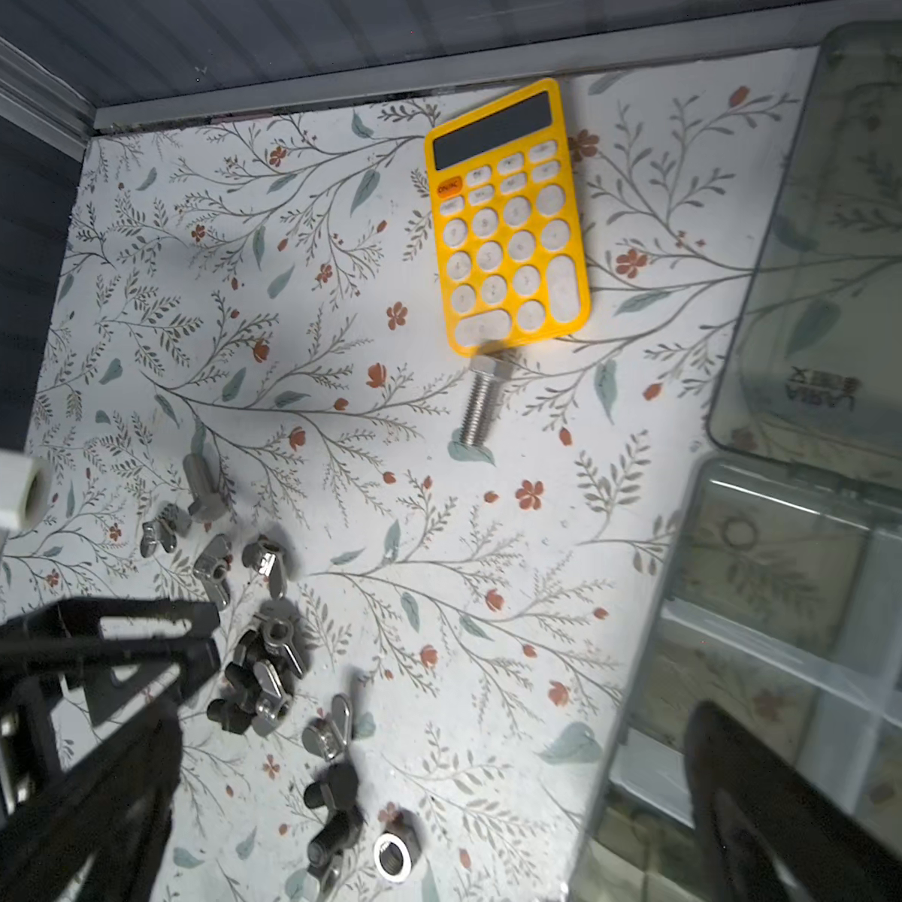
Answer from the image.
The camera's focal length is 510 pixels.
<question>With y pointing up, when moving the mouse from the silver screw @ (491, 370) to the yellow calculator, is the vertical offset positive or negative?
A) negative B) positive</question>
<answer>B)</answer>
<question>Sliding a ruler held flat across the picture from its bottom edge upward, which of the yellow calculator or the silver screw @ (491, 370) does the ruler reach first?
A) the silver screw B) the yellow calculator</question>
<answer>A)</answer>
